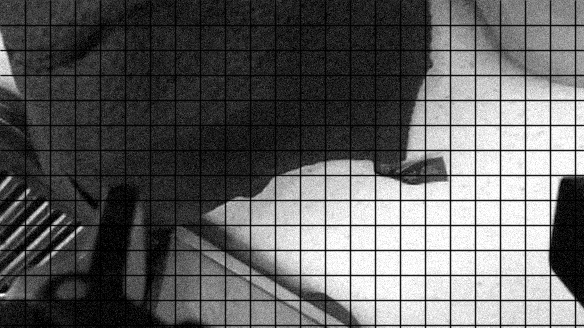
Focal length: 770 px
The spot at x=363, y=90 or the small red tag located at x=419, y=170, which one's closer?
The spot at x=363, y=90.
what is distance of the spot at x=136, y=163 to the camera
29.8 cm.
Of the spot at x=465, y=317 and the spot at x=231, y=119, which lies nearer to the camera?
The spot at x=231, y=119.
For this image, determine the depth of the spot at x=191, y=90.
27.7 cm.
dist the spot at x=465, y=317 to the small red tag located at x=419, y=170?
13.0 cm.
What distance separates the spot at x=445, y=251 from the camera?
43.2 cm.
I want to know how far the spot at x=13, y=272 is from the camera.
40.1 cm.
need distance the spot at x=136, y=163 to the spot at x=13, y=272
14.8 cm.
